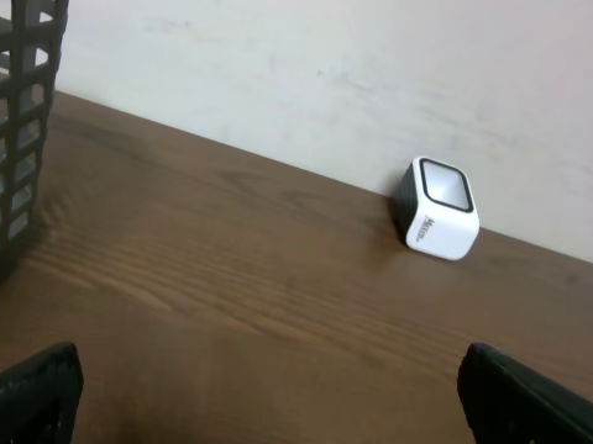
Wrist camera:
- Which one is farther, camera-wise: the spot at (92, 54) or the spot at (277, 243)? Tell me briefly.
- The spot at (92, 54).
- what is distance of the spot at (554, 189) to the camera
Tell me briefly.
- Close to 63.5 cm.
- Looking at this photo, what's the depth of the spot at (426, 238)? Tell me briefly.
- 51.2 cm or so.
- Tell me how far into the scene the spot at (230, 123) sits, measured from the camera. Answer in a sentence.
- The depth is 58.3 cm.
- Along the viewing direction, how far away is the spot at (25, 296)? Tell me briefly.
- About 26.6 cm from the camera.
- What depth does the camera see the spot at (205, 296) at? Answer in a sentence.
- Its depth is about 33.1 cm.
